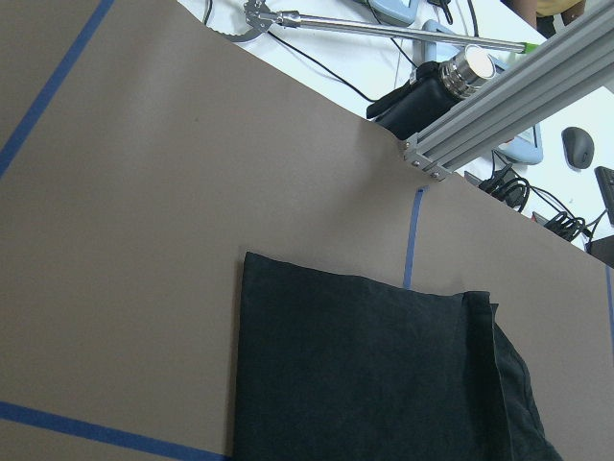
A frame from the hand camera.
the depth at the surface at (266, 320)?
About 40.3 centimeters
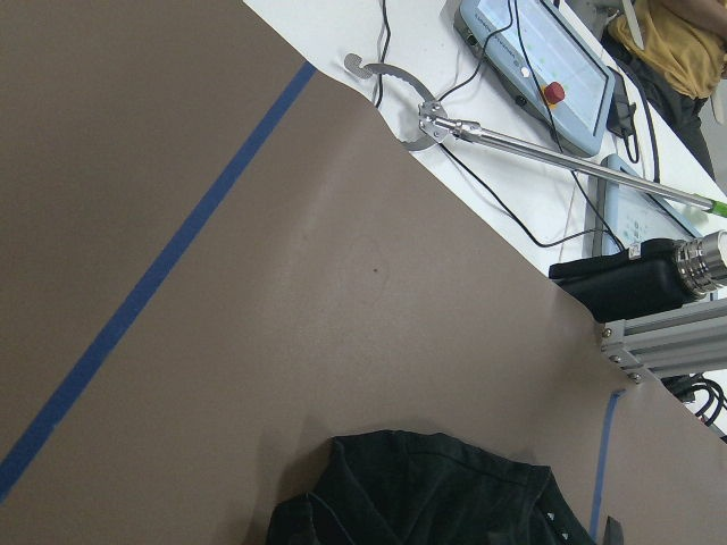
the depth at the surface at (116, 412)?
About 26.1 centimeters
